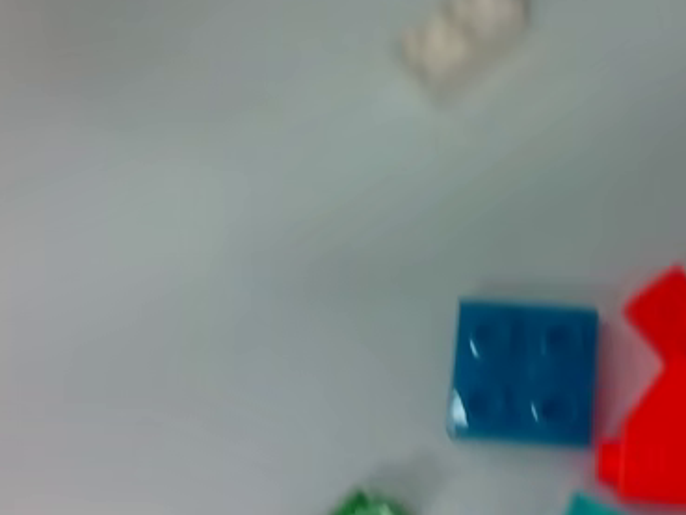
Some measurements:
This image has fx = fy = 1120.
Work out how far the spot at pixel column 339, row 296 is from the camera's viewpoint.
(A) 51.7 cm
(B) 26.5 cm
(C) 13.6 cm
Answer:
(B) 26.5 cm
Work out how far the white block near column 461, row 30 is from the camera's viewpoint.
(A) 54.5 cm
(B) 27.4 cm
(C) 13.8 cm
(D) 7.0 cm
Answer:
(B) 27.4 cm
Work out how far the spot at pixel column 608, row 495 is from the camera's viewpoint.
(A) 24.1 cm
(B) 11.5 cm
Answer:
(A) 24.1 cm
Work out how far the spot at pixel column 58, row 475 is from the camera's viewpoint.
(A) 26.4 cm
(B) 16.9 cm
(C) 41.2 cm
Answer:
(A) 26.4 cm
